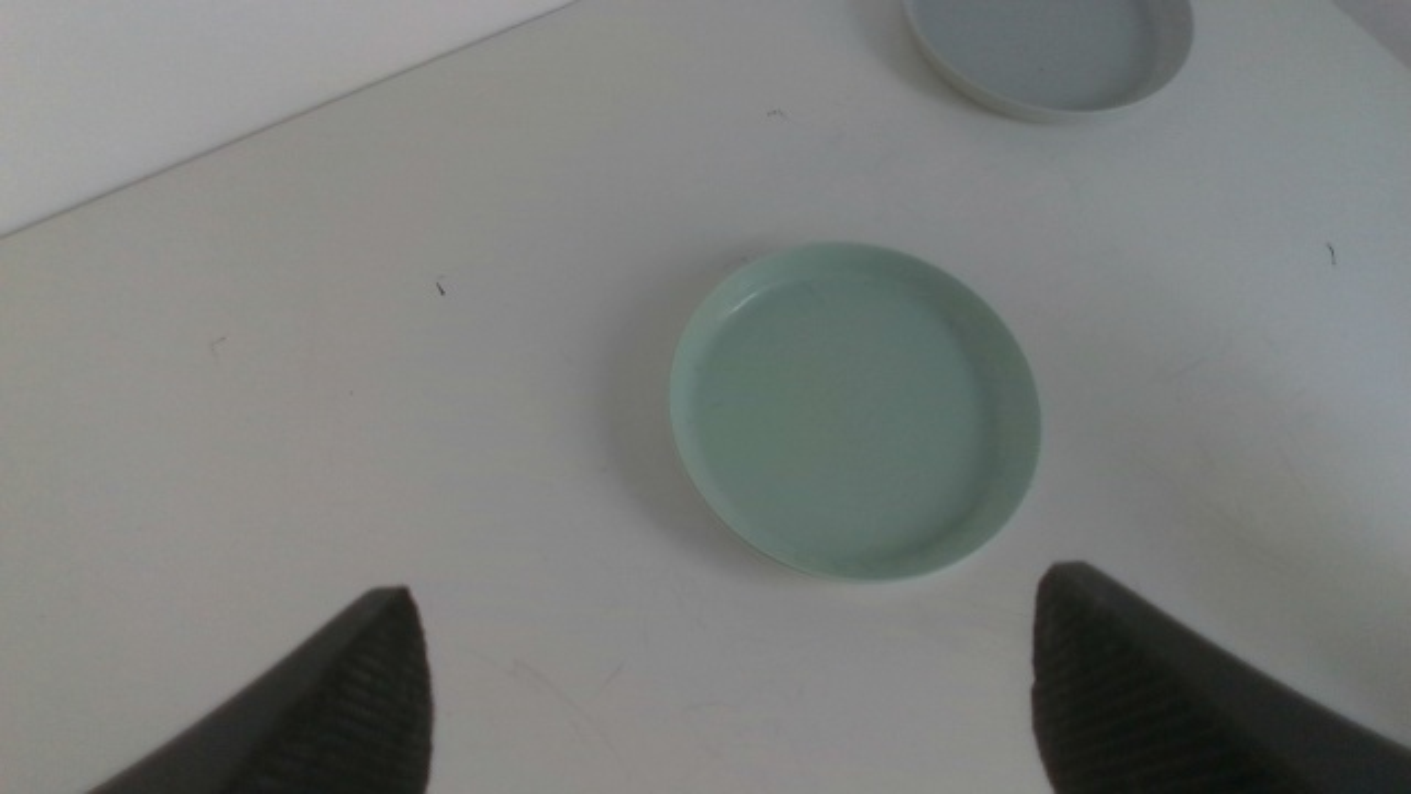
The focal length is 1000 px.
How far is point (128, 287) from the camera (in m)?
0.53
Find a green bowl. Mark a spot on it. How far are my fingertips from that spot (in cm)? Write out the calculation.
Where the fingertips would meet: at (747, 642), depth ~ 11.9 cm
Green bowl: at (854, 398), depth ~ 53.1 cm
Ahead = object depth - fingertip depth = 53.1 - 11.9 = 41.2 cm
Right of the fingertips ~ 7.0 cm
Down from the fingertips ~ -3.1 cm
Straight-line distance = sqrt(ahead**2 + right**2 + down**2) = sqrt(41.2**2 + 7.0**2 + (-3.1)**2) = 41.9 cm
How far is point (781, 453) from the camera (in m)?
0.50
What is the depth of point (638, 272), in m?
0.56
